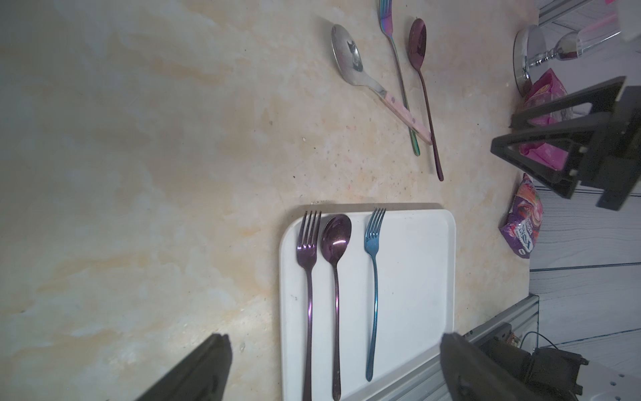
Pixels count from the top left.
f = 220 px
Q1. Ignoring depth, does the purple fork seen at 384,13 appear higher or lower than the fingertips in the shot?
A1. The purple fork seen at 384,13 is higher in the shot.

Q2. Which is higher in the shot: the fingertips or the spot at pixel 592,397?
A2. The fingertips are higher in the shot.

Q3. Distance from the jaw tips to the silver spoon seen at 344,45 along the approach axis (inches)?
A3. 9.2 inches ahead.

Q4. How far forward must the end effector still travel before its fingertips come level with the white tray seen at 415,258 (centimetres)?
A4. 20.0 centimetres or so.

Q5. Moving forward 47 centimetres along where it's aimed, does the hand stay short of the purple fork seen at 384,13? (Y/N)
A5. N

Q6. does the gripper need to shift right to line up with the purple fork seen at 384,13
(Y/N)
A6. Y

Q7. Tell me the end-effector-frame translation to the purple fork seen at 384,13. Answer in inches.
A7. You'd move 3.1 inches right, 6.5 inches up and 11.8 inches forward.

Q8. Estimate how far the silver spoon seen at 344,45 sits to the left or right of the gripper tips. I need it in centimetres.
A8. About 2.3 centimetres right, I think.

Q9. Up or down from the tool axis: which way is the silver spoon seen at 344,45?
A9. Move up.

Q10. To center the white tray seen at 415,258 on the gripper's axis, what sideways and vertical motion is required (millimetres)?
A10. To center the white tray seen at 415,258 on the tool axis, the gripper moves 135 millimetres right and 126 millimetres down.

